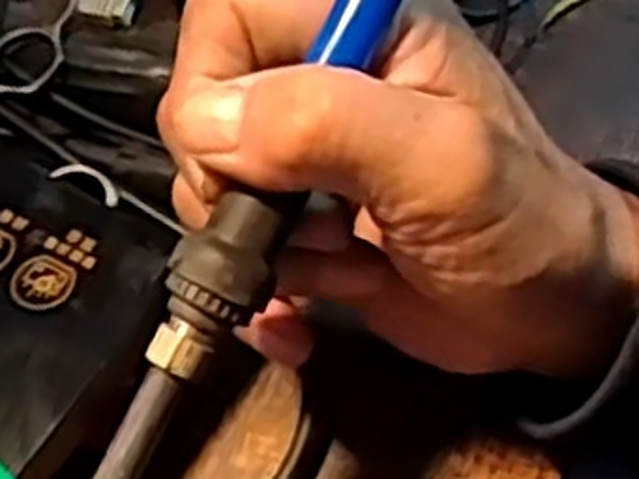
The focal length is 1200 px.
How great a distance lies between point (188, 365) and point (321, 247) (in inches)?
1.69

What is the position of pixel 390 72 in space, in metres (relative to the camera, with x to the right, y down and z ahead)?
(0.016, -0.037, 0.263)

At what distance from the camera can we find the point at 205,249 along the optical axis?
25.1 centimetres

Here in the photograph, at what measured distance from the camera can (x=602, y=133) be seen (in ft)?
1.258

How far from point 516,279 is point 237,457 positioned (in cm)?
11.0

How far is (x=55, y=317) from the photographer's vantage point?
0.302 meters

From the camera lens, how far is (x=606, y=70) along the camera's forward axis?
40.0 centimetres

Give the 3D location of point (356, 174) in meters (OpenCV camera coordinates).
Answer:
(0.008, -0.013, 0.239)

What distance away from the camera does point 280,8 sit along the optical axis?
262 mm

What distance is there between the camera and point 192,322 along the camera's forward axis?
25.3 centimetres

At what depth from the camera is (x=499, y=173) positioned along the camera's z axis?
245 millimetres

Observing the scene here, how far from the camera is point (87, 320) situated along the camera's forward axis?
0.300 metres

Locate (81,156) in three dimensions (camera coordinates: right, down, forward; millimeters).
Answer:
(-74, -26, 372)

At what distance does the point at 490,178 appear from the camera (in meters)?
0.244

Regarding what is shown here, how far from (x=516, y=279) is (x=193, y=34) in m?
0.088

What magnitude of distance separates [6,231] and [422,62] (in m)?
0.125
